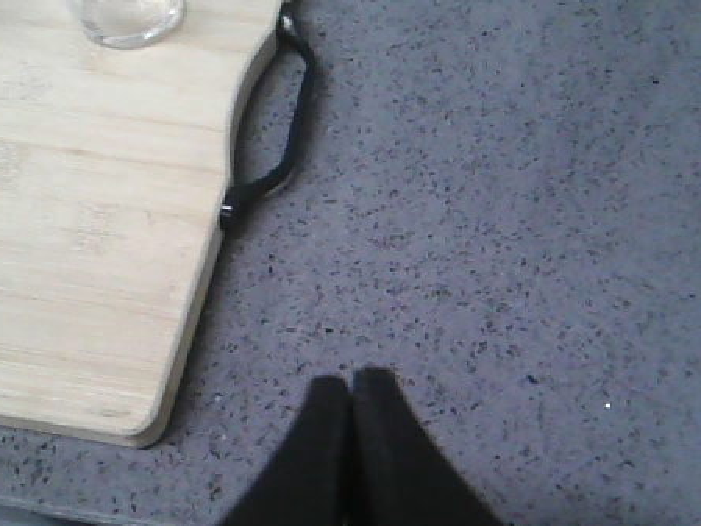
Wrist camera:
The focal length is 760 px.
### Could you estimate how far the surface at [155, 205] is from the camera?
10.9 inches

### How far does the surface at [427, 122] sit from the surface at [373, 80]?
1.2 inches

### What distance is the surface at [427, 122] from the camera at?
12.5 inches

